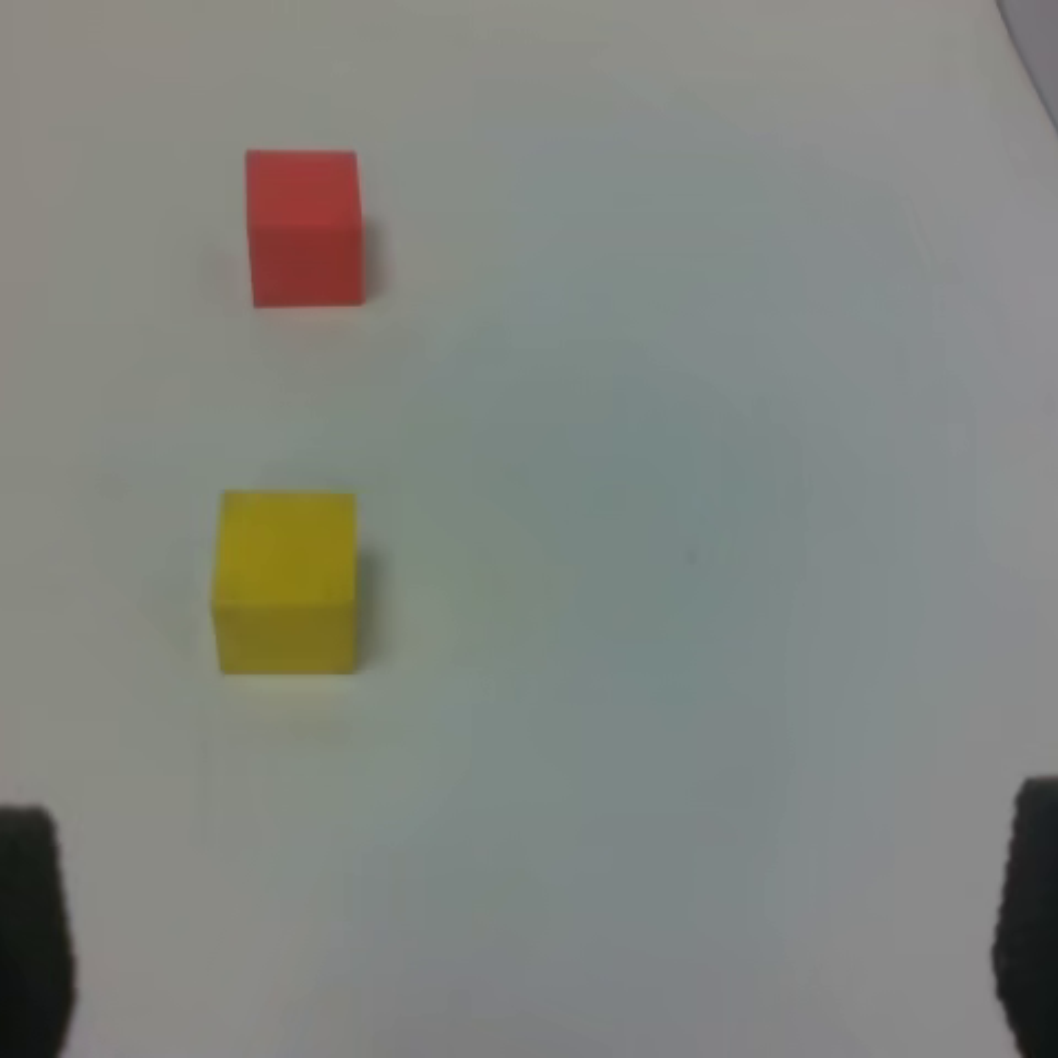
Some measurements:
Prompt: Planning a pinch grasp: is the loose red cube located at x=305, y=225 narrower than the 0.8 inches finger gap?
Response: nope

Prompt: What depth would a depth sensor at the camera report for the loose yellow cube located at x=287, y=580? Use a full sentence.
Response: From where the picture was taken, the loose yellow cube located at x=287, y=580 is about 15.1 inches away.

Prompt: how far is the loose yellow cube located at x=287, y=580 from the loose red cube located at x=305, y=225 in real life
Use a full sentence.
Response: The loose red cube located at x=305, y=225 and the loose yellow cube located at x=287, y=580 sit about 6.0 inches from each other.

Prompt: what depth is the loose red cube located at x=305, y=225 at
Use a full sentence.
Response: The range from the camera to the loose red cube located at x=305, y=225 is 18.7 inches.

